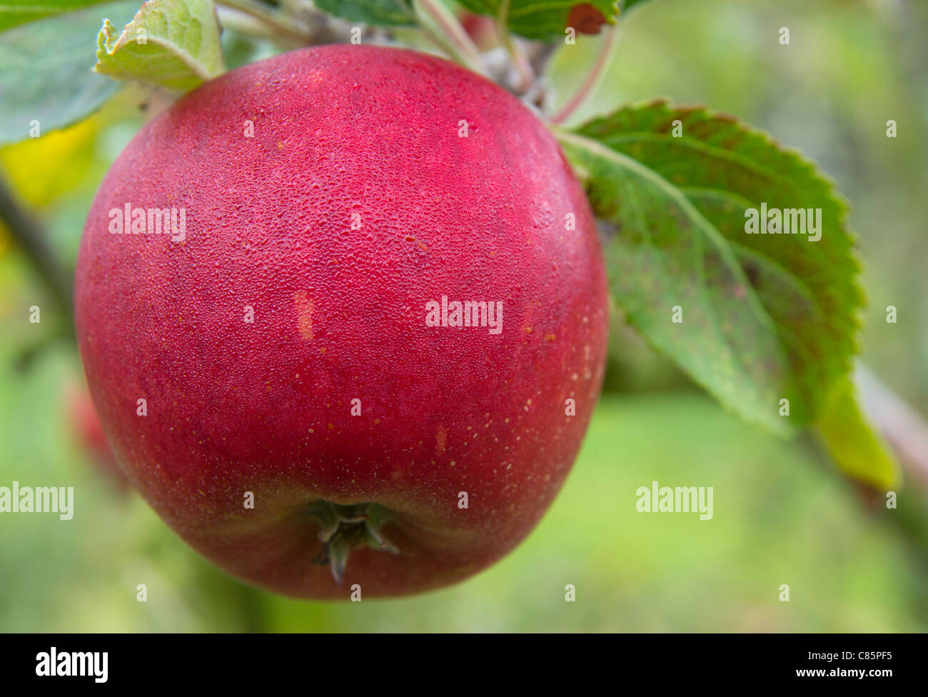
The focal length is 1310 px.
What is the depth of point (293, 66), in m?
0.174
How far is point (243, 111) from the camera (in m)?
0.170
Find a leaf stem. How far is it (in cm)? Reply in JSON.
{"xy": [590, 76], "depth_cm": 20.4}
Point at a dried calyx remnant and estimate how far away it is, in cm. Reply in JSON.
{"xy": [348, 532], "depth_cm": 18.1}
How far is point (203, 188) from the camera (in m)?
0.165
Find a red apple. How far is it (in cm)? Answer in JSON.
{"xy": [343, 321], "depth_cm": 16.0}
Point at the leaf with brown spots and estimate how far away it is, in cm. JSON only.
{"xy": [723, 266], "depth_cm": 19.9}
